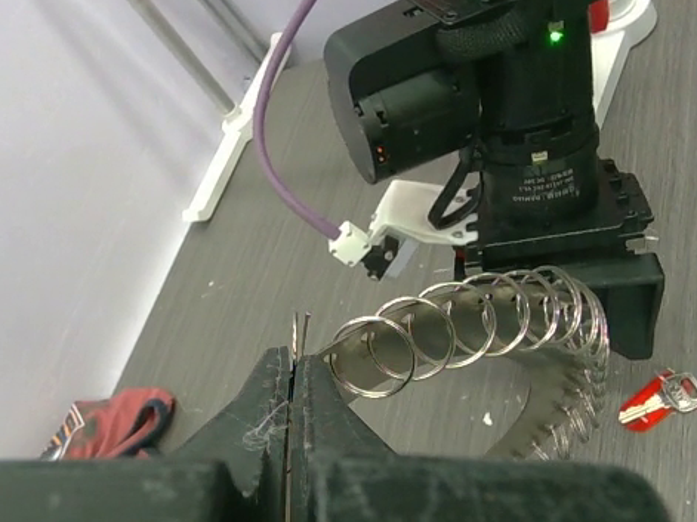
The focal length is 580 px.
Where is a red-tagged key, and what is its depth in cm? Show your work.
Pixel: (672, 391)
Opposite edges: (619, 420), (695, 382)
Span in the image = √((695 - 619)² + (420 - 382)²) = 85 px
Actual span ≈ 5.2 cm
Distance from the camera = focal length · actual span / span in the image = 580 · 5.2 / 85 = 35.5 cm
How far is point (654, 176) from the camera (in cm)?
45.6
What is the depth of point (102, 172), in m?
0.785
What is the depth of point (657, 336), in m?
0.398
